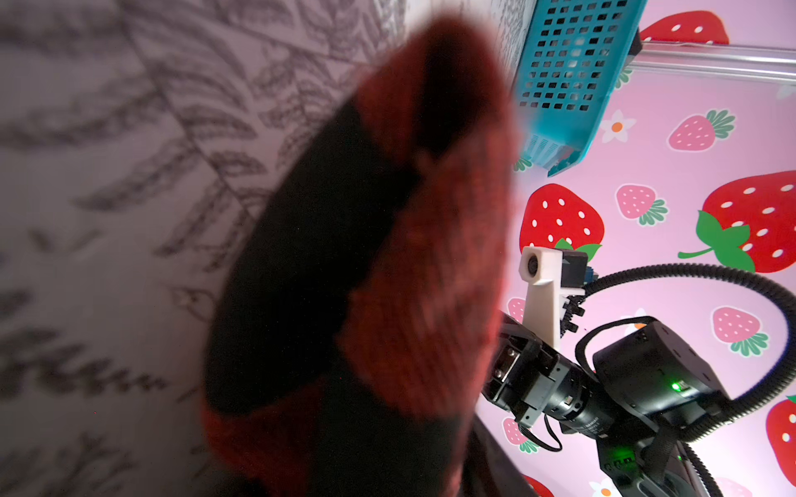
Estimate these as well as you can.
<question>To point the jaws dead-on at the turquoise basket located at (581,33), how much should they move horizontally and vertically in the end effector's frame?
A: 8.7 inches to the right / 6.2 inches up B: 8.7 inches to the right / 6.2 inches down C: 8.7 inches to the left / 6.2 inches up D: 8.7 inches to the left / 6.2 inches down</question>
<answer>A</answer>
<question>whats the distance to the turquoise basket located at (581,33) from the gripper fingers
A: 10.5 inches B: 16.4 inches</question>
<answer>B</answer>
